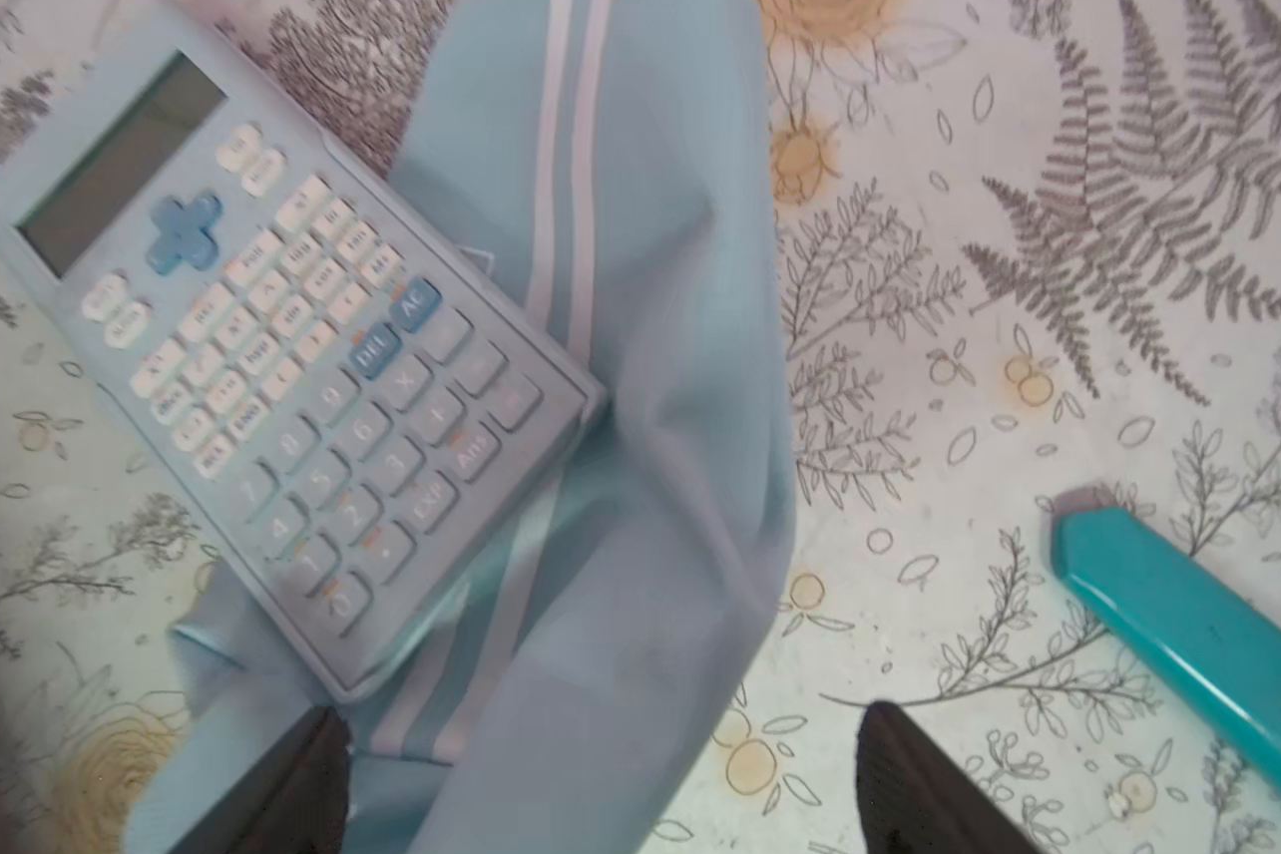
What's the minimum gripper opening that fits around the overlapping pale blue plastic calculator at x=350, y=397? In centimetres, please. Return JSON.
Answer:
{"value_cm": 8.1}
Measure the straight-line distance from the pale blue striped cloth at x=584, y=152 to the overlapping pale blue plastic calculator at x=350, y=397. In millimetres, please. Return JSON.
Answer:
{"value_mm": 74}
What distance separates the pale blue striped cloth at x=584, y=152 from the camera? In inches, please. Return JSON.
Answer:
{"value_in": 5.7}
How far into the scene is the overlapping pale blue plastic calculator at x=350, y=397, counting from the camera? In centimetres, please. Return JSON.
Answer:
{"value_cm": 15.3}
